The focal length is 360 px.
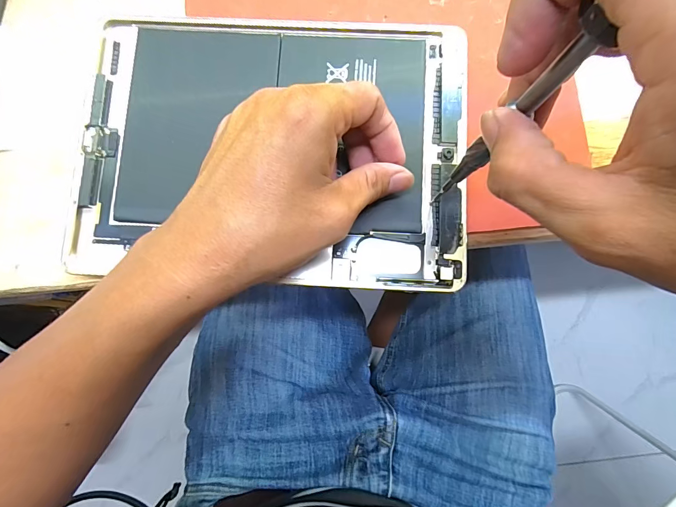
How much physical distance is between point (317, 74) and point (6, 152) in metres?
0.206

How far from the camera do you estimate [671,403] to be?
863 mm

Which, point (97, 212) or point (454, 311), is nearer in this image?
point (97, 212)

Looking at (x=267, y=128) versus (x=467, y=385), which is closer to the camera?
(x=267, y=128)

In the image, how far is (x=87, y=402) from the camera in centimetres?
15.5

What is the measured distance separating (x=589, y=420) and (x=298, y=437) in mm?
907

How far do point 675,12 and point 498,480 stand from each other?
1.271 feet

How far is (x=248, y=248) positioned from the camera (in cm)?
14.7

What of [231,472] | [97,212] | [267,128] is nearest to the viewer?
[267,128]

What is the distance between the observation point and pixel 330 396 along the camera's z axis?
364 millimetres

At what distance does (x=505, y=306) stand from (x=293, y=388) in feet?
0.823

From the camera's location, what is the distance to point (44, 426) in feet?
0.491

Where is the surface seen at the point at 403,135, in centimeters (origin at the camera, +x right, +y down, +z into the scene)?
(4.1, -7.3, 22.2)

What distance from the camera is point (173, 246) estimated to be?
14.7cm

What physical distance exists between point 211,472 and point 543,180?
396 mm

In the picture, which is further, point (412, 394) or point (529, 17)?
point (412, 394)

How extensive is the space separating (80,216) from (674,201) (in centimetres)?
27.3

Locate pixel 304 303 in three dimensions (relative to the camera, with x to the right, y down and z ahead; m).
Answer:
(-0.040, 0.059, 0.422)

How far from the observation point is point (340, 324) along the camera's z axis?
435 mm

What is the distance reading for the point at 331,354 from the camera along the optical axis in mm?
412

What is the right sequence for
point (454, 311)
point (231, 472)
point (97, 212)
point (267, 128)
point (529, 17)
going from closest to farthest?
point (529, 17)
point (267, 128)
point (97, 212)
point (231, 472)
point (454, 311)

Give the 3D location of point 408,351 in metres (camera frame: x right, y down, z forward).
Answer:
(0.083, 0.116, 0.423)

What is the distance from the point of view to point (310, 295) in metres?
0.432
